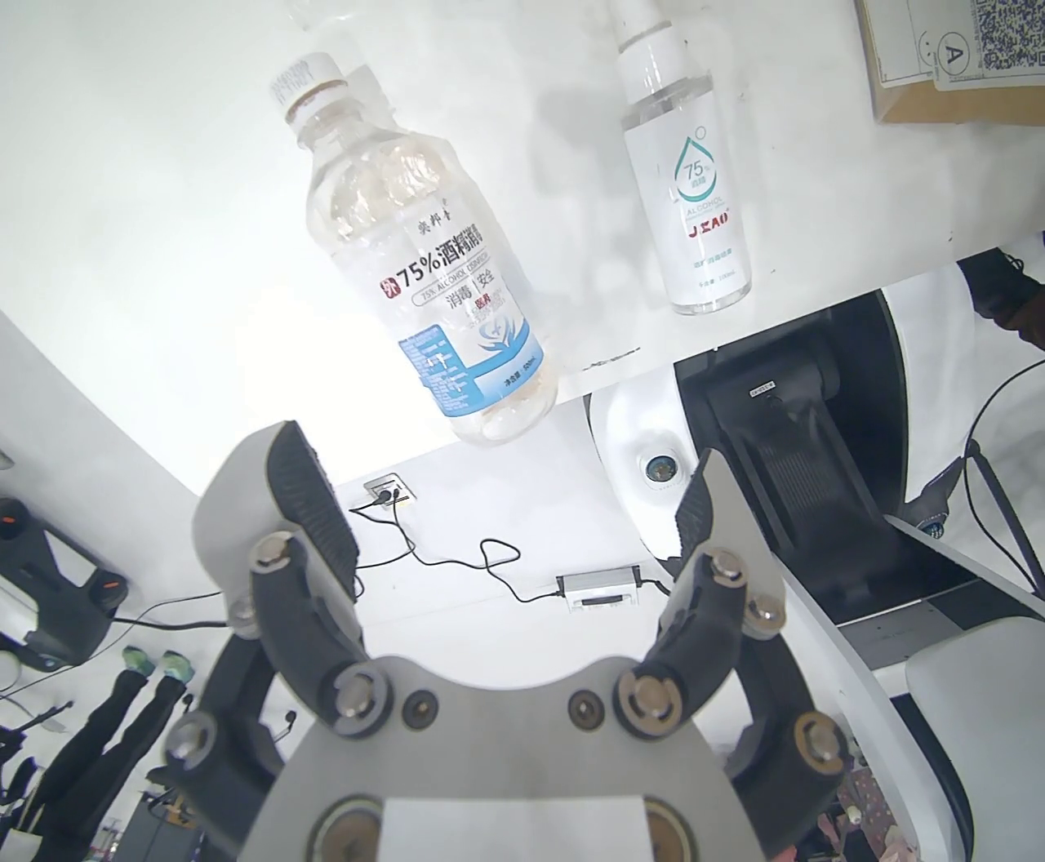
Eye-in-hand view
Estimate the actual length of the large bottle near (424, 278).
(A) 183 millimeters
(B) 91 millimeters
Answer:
A
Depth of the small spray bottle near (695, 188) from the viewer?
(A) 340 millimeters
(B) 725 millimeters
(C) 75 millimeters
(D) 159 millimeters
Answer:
D
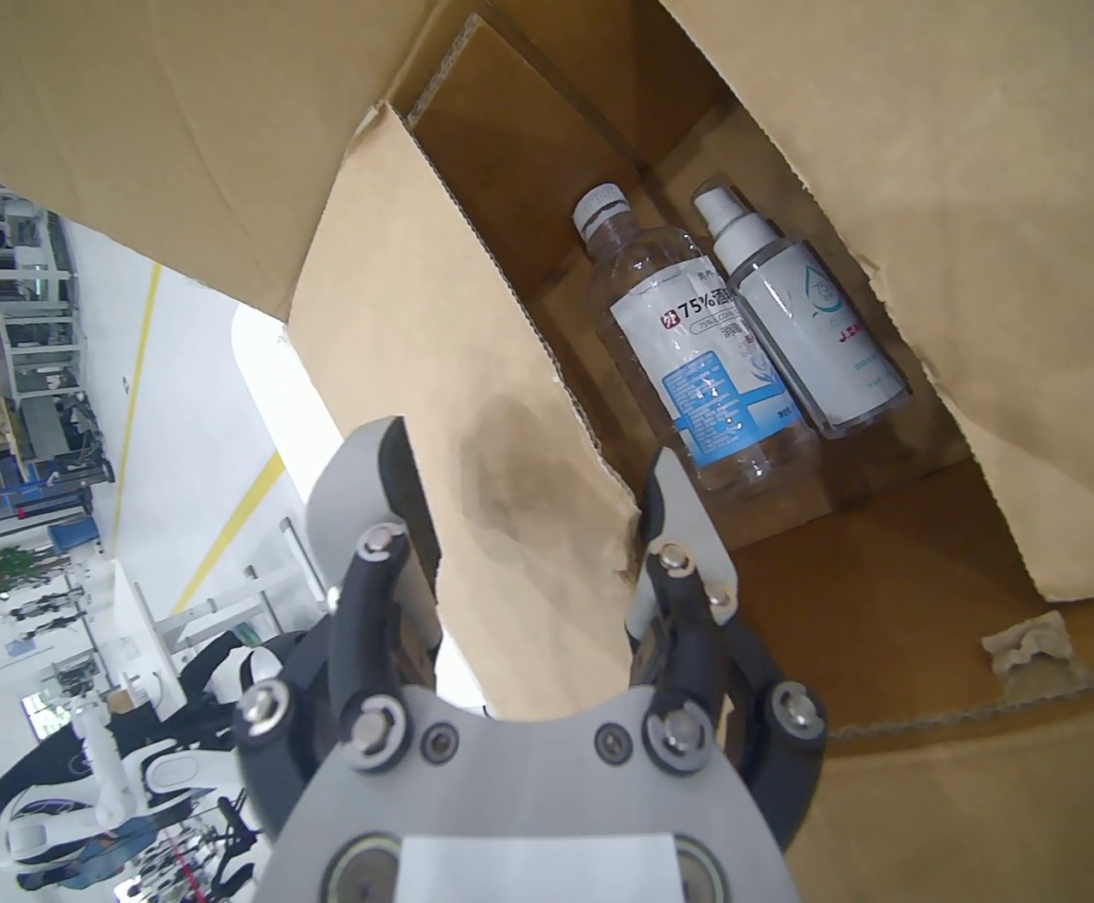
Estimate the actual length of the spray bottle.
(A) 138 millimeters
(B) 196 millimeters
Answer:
A
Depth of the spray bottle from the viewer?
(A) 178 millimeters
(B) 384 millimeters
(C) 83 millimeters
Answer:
A
